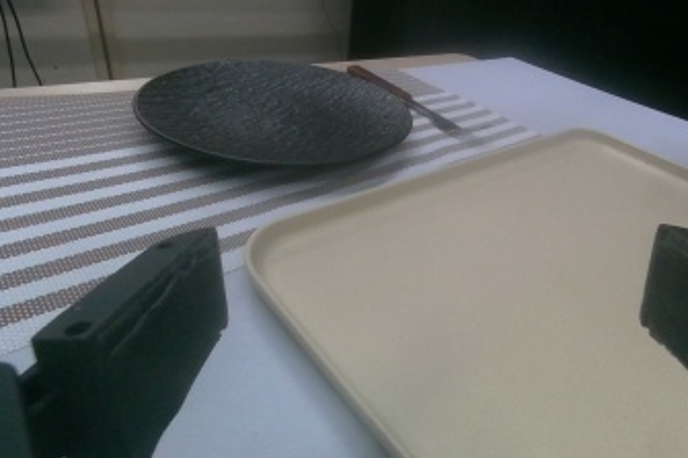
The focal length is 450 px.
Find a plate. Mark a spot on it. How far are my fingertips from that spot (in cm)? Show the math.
Where the fingertips would meet: at (426, 245), depth ~ 11.4 cm
Plate: at (272, 111), depth ~ 37.3 cm
Ahead = object depth - fingertip depth = 37.3 - 11.4 = 25.9 cm
Right of the fingertips ~ -10.7 cm
Down from the fingertips ~ -9.5 cm
Total distance = sqrt(ahead**2 + right**2 + down**2) = sqrt(25.9**2 + (-10.7)**2 + (-9.5)**2) = 29.6 cm
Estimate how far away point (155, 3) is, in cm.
132.9
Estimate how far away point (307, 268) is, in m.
0.228
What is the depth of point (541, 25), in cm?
108.3
